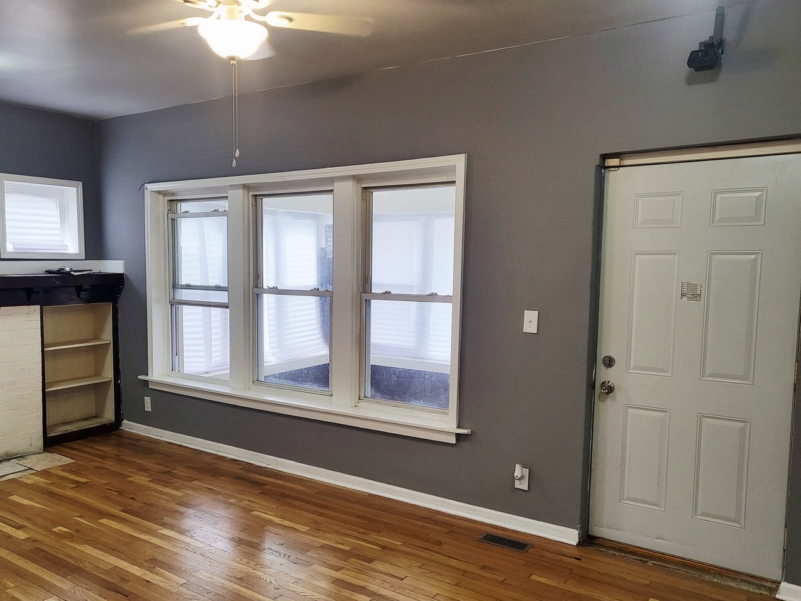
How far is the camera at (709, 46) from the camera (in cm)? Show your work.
Edge pixels: (724, 8), (689, 68)
Actual size: about 31.4 cm
Apparent size = sqrt((724 - 689)^2 + (68 - 8)^2) = 69 px
Focal length: about 680 px
Distance from the camera = focal length * actual size / apparent size = 680 * 31.4 / 69 = 309.4 cm
